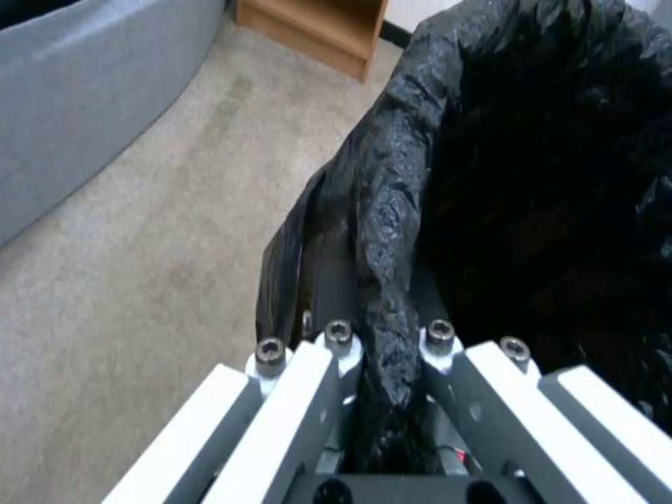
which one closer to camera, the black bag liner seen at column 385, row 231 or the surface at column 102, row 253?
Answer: I'd say the black bag liner seen at column 385, row 231.
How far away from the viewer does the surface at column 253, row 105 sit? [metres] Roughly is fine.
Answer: I'd estimate 0.79 metres.
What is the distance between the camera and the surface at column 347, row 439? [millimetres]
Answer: 96 millimetres.
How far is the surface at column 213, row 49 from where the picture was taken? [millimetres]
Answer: 861 millimetres.
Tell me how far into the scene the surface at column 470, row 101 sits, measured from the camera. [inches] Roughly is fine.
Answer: It's 6 inches away.
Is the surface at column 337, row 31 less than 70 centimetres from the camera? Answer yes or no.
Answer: No.
